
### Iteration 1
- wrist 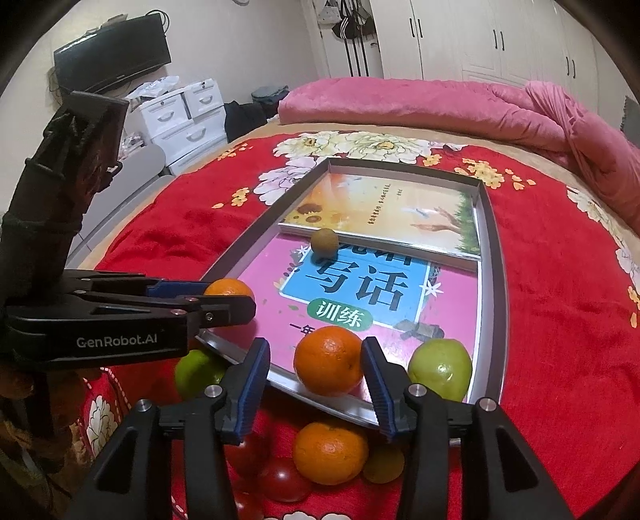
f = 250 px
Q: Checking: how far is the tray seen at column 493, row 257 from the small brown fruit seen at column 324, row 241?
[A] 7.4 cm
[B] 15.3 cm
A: [B] 15.3 cm

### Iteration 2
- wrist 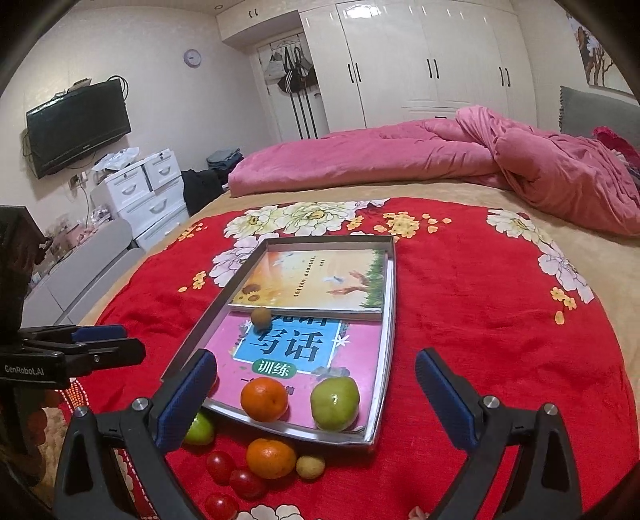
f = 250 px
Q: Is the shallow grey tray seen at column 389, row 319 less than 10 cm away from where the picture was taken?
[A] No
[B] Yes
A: [A] No
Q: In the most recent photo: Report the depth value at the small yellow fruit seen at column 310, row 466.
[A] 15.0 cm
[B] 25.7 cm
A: [A] 15.0 cm
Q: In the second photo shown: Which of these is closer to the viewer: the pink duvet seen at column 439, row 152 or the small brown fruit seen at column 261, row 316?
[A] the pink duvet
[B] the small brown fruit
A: [B] the small brown fruit
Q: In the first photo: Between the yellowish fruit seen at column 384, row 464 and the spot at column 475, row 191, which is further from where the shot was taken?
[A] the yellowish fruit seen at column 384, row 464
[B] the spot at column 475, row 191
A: [B] the spot at column 475, row 191
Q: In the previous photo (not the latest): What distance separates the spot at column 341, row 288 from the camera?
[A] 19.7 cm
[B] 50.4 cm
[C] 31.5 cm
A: [A] 19.7 cm
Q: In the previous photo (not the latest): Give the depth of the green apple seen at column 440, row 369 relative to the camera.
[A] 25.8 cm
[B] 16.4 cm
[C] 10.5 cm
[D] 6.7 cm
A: [C] 10.5 cm
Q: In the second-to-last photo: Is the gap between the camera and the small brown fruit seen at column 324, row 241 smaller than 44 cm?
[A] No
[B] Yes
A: [B] Yes
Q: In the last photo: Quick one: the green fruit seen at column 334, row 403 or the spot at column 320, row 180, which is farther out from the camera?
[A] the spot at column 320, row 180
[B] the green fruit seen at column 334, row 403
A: [A] the spot at column 320, row 180
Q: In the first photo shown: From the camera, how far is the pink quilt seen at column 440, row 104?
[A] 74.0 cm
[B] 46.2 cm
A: [B] 46.2 cm
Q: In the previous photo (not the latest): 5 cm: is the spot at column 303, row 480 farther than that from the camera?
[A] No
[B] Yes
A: [B] Yes
